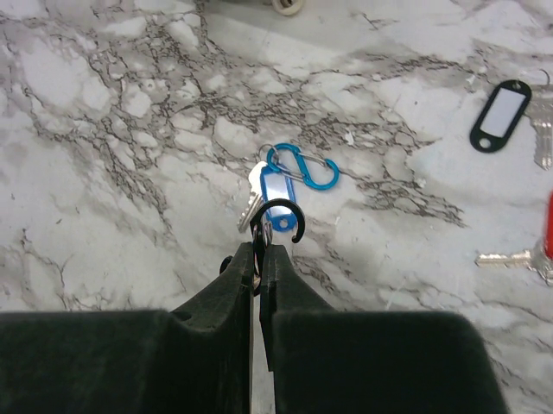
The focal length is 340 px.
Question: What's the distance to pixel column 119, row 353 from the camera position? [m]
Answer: 0.032 meters

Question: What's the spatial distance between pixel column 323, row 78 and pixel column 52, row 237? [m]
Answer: 0.251 meters

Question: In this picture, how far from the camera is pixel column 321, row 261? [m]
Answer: 0.227 meters

